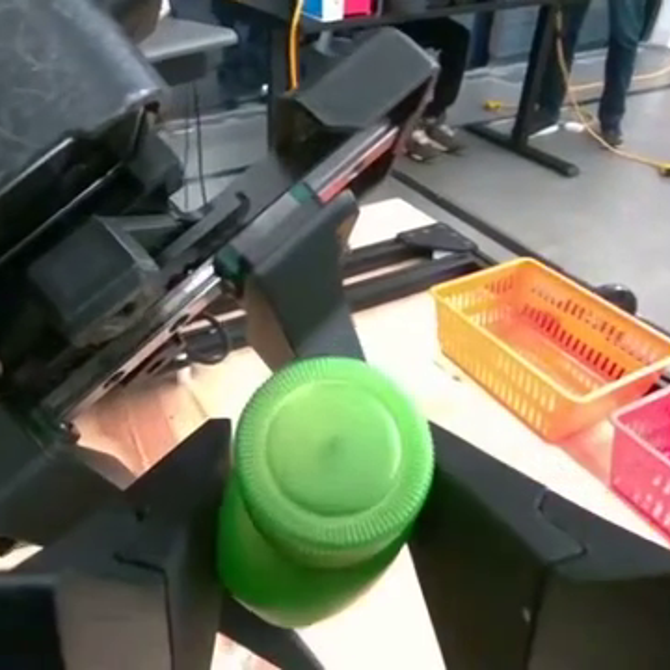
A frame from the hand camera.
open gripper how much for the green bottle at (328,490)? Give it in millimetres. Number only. 22
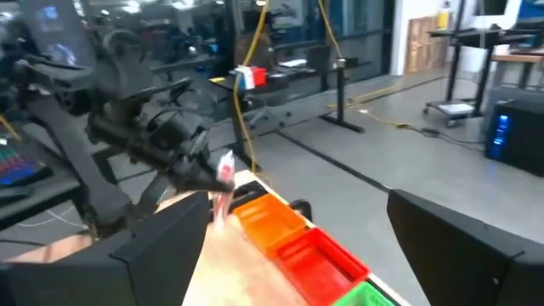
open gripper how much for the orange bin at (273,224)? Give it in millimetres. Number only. 115
